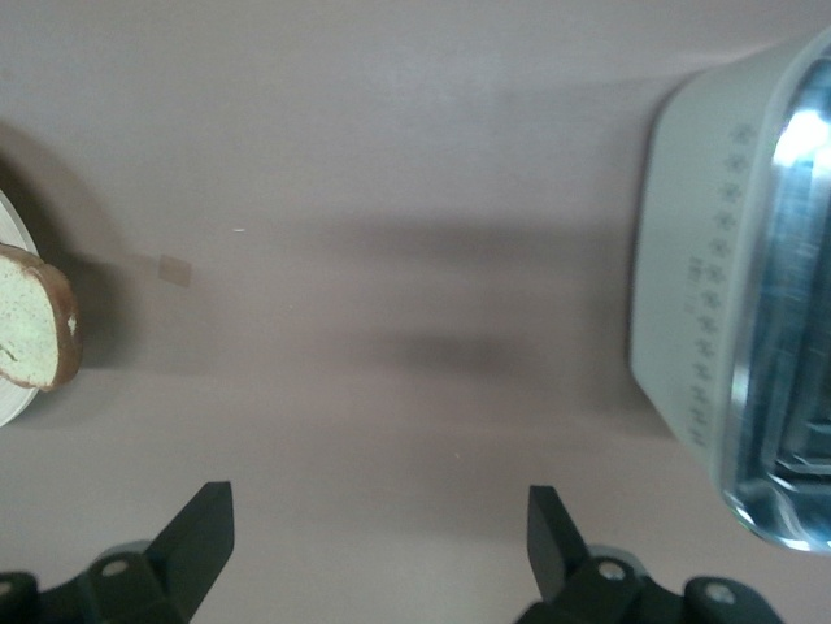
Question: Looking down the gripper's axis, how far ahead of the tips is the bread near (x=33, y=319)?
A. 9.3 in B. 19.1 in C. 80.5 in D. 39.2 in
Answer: A

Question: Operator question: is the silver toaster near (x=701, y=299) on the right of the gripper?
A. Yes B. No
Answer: A

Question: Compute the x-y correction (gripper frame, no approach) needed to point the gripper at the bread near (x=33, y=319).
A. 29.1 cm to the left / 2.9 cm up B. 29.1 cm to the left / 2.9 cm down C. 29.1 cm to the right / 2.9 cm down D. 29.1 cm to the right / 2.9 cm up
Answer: A

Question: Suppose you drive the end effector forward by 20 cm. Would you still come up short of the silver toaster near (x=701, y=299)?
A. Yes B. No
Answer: B

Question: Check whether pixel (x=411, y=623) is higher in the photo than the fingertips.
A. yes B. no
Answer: B

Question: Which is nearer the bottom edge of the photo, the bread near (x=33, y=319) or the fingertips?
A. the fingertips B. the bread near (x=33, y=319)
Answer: A

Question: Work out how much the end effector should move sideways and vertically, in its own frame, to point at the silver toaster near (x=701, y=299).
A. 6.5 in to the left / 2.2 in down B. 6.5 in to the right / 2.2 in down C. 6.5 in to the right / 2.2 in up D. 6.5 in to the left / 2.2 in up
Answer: C

